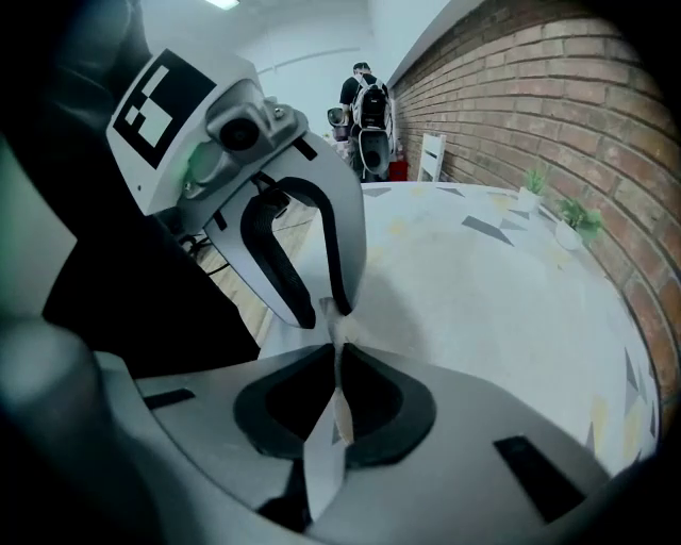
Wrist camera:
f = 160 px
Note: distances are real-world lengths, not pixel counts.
The vector from point (309, 146) to point (233, 257) has a length of 95 mm.
The distance from the camera to point (468, 161) comes out to 553 mm.
Relative to the camera, point (223, 217) sits at a depth of 100 mm.
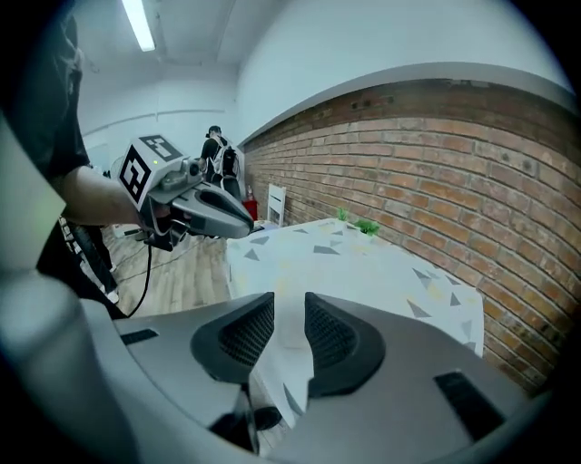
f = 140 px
The vector from point (280, 342) to point (230, 232) has a length of 203 mm.
The distance from the camera to point (198, 290) comes out to 1081 mm.
Relative to the camera, point (230, 232) sits at a depth of 163 mm.
